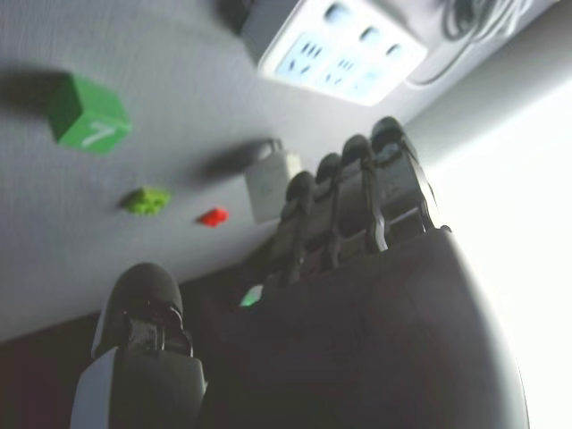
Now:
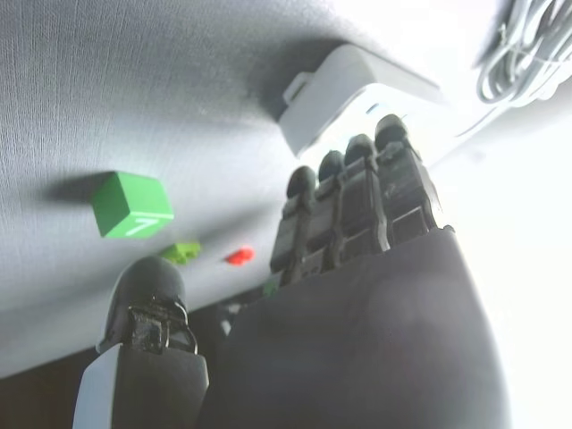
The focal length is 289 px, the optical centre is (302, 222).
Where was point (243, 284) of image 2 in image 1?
[224, 258]
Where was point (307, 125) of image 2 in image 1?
[265, 30]
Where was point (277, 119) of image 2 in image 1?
[238, 31]
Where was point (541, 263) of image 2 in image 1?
[513, 224]
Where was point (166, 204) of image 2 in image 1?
[124, 115]
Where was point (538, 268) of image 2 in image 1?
[510, 229]
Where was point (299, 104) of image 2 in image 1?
[261, 10]
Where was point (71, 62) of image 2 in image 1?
out of view
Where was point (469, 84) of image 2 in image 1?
[434, 23]
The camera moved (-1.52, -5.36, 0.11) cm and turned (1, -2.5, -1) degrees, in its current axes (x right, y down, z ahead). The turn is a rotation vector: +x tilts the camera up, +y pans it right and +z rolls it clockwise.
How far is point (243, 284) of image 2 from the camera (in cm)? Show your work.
In image 1: (224, 258)
Lens distortion: small
Without the rotation = (224, 258) rotated by (-1, 2.5, 1) degrees = (237, 261)
Parallax in y = 261 - 284 = -23 px
Pixels from centre = 261 - 222 = 39 px
Depth = (focal length * move down - pixels from centre * move ahead) / parallax = (289 * (-5.36) - 39 * 0.11) / (-23) = (-1549.04 - 4.29) / (-23) = -1553.33 / (-23) = 67.5 cm
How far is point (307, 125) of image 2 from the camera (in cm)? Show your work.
In image 1: (265, 30)
Lens distortion: small
Without the rotation = (265, 30) rotated by (-1, 2.5, 1) degrees = (281, 38)
Parallax in y = 38 - 125 = -87 px
Pixels from centre = 38 - 222 = -184 px
Depth = (focal length * move down - pixels from centre * move ahead) / parallax = (289 * (-5.36) - (-184) * 0.11) / (-87) = (-1549.04 - (-20.24)) / (-87) = -1528.8 / (-87) = 17.6 cm
